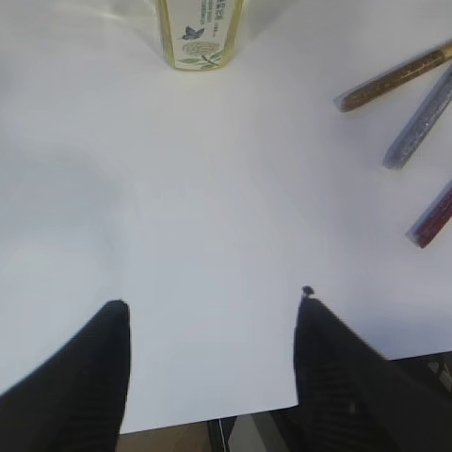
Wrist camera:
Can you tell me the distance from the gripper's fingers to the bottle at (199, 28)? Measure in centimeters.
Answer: 25.7 centimeters, roughly.
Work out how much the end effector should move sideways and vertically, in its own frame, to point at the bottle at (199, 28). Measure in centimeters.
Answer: Move the gripper 0.8 centimeters to the left and 7.5 centimeters up.
